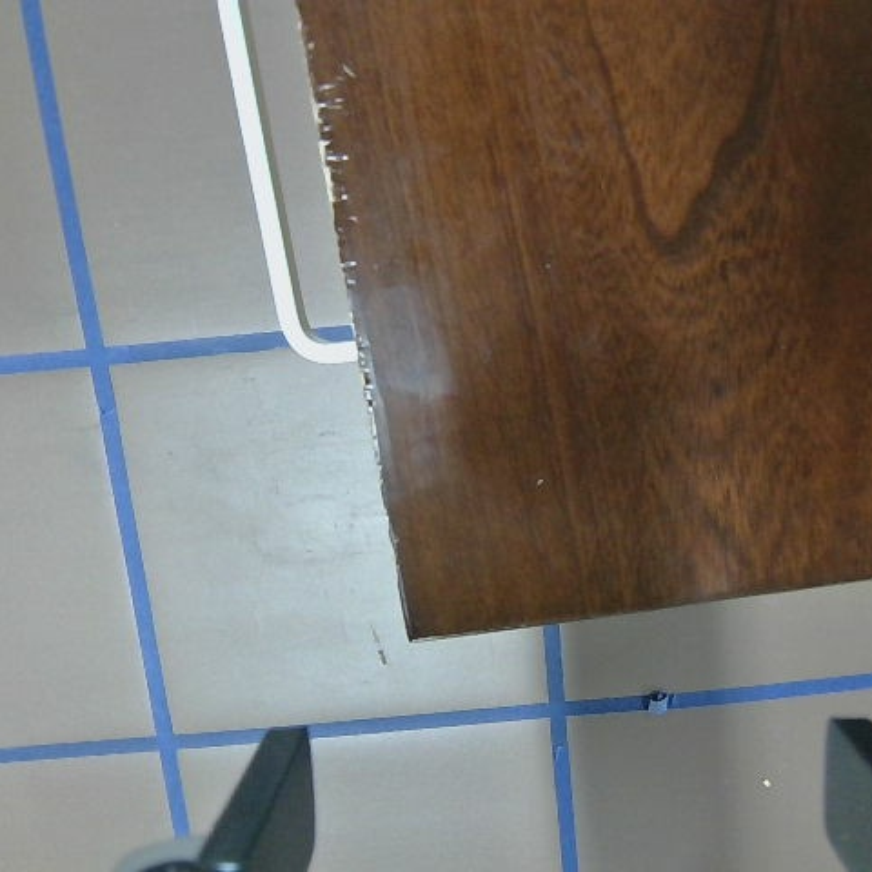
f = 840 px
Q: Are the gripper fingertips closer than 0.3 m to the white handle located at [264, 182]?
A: yes
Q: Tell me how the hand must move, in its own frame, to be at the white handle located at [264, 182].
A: 0.097 m left, 0.133 m up, 0.157 m forward
